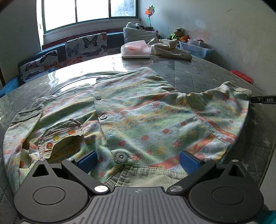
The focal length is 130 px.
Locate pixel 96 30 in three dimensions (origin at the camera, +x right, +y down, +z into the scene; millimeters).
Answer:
(-753, -1599, 1760)

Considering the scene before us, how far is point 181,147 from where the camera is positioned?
0.532 feet

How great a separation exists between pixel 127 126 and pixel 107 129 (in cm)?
3.1

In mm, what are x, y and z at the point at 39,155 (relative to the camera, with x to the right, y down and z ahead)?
(-145, 50, 141)

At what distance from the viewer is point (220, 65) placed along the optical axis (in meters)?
1.364

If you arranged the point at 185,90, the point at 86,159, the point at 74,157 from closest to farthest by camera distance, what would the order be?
the point at 86,159 → the point at 74,157 → the point at 185,90

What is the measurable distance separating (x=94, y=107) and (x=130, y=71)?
17.7cm

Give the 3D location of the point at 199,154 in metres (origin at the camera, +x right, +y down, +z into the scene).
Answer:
(0.080, 0.045, 0.151)

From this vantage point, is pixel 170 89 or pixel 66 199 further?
pixel 170 89

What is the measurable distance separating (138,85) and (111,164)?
21.2 cm

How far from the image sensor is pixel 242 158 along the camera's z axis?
145mm

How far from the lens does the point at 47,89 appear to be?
12.53 inches

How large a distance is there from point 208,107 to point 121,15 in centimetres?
300.8

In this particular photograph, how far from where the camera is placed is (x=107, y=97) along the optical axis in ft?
0.865

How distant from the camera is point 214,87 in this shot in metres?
0.309

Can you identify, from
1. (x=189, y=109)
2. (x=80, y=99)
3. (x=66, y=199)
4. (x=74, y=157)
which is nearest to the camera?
(x=66, y=199)

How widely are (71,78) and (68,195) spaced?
1.326 feet

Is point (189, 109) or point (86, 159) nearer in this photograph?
point (86, 159)

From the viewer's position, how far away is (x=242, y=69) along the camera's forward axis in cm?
110.4

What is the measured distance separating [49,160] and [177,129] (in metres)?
0.190

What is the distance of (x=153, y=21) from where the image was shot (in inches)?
78.18

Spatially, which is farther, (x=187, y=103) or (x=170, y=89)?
(x=170, y=89)

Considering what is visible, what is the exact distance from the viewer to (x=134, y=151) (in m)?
0.153
